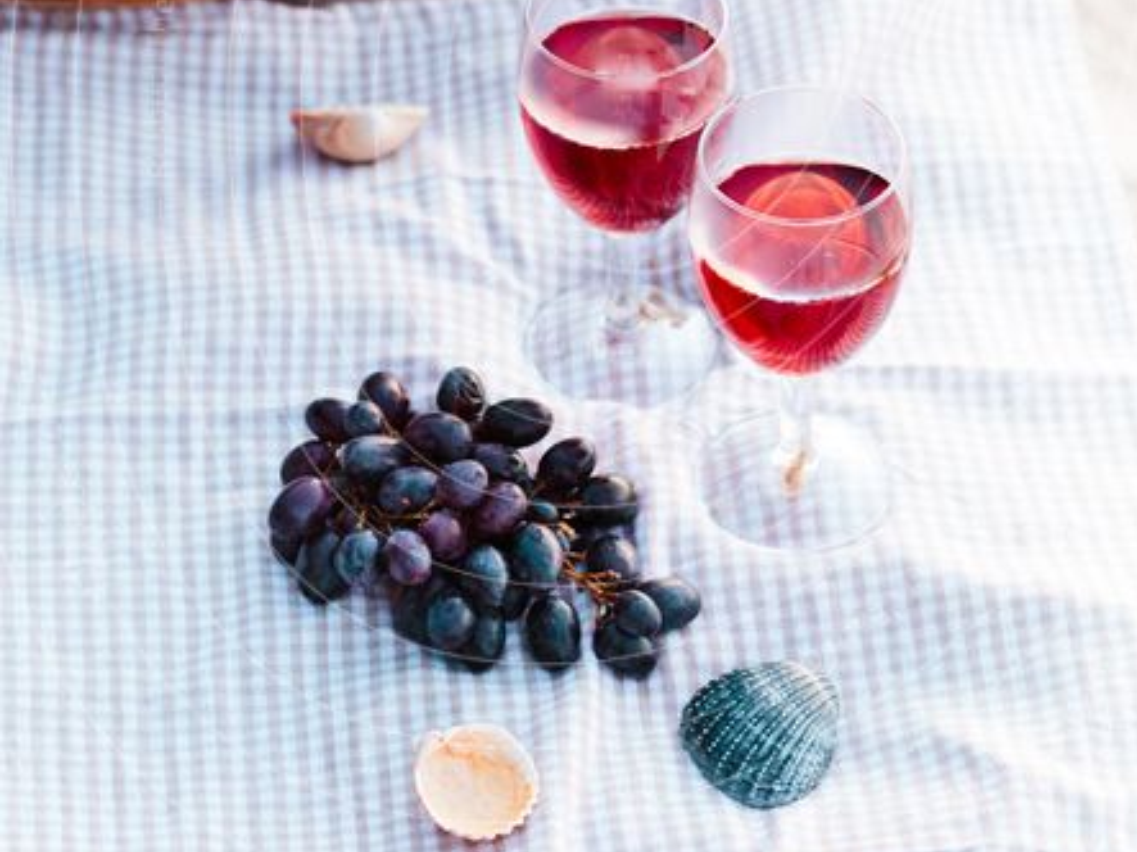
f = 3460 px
What's the depth of the wine glass at pixel [796, 298] in this frame?
110.7 cm
Range to the teal striped shell at pixel [763, 732]?
115.2 cm
Where along the depth axis is the glass base at pixel [622, 345], counting from the camera?
128.7 cm
